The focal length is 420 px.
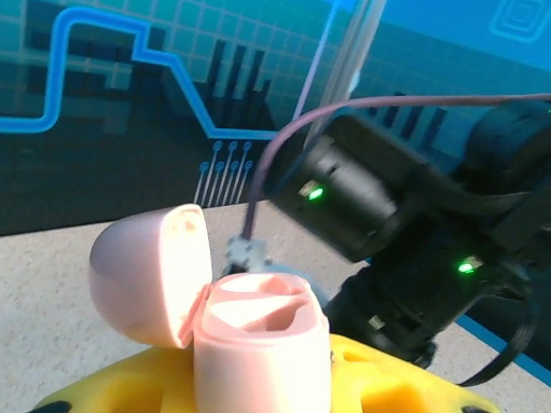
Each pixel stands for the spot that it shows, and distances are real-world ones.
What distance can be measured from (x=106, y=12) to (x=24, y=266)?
0.32 meters

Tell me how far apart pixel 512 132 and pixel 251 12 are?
53.3 centimetres

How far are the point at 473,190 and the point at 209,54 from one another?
19.49 inches

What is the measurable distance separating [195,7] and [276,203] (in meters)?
0.46

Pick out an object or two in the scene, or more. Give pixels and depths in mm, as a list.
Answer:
- pale pink charging case (262,372): 61 mm

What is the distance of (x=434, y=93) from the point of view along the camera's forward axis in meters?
0.76

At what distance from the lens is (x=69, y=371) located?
38.5 centimetres

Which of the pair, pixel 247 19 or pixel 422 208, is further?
pixel 247 19

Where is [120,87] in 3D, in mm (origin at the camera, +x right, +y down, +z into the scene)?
(-207, -158, 549)

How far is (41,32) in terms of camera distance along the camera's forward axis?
450mm

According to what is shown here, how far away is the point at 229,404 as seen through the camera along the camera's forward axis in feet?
0.20

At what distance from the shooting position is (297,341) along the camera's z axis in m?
0.06

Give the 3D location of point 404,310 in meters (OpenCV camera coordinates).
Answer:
(0.068, 0.055, 0.224)

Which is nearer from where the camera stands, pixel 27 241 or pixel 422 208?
pixel 422 208

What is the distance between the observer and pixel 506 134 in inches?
8.20

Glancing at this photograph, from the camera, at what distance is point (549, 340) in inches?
26.73

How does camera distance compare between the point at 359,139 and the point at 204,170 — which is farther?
the point at 204,170

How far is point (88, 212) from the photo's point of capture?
0.60 metres
